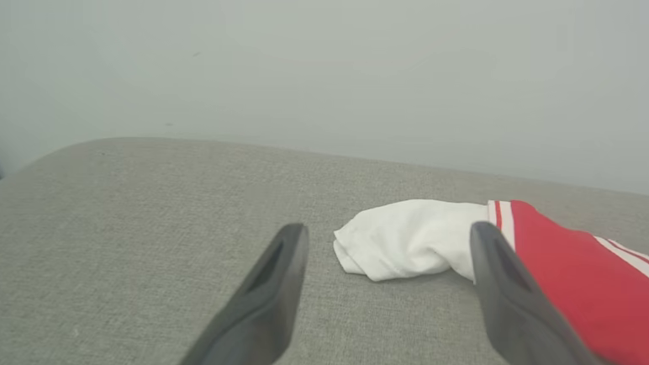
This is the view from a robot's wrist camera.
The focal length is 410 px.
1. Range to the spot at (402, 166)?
0.419 meters
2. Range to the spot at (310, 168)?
0.412 meters
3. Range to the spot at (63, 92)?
0.668 meters
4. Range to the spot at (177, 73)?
0.609 meters
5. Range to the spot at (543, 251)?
0.235 meters
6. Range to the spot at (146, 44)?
0.599 meters
